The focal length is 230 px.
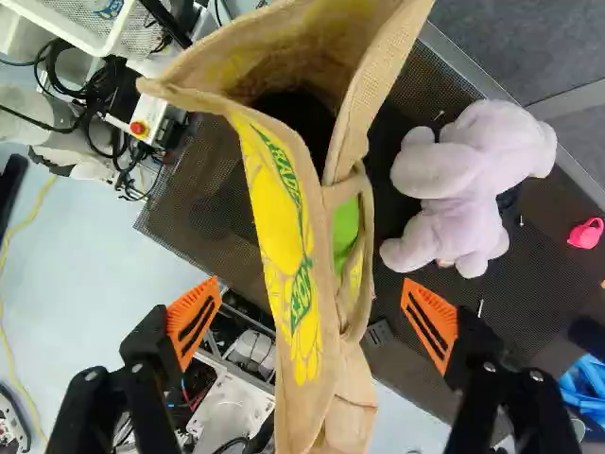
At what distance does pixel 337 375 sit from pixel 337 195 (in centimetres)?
17.1

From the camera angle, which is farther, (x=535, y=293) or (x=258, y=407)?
(x=258, y=407)

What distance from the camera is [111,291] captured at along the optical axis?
1.199m

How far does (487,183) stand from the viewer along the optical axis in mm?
298

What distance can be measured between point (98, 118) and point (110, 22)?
254 mm

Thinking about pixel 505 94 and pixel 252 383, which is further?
pixel 252 383

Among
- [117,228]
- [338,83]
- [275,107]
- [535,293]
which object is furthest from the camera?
[117,228]

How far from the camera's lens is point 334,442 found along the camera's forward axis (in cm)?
26.6

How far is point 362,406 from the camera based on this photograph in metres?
0.252

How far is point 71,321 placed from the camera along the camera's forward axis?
123.3 cm

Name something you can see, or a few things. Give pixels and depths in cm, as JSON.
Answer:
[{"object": "handle", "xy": [361, 313], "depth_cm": 25.1}]

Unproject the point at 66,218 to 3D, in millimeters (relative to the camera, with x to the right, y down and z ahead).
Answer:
(-1235, -90, 1123)

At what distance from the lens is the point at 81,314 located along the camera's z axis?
4.020ft

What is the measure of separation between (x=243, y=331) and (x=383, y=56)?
0.878 meters

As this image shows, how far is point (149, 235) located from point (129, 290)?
3.232 feet

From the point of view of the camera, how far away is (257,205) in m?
0.409

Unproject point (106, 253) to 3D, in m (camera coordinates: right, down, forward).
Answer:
(-1.054, 0.089, 1.160)

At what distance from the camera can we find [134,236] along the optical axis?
1.143 metres
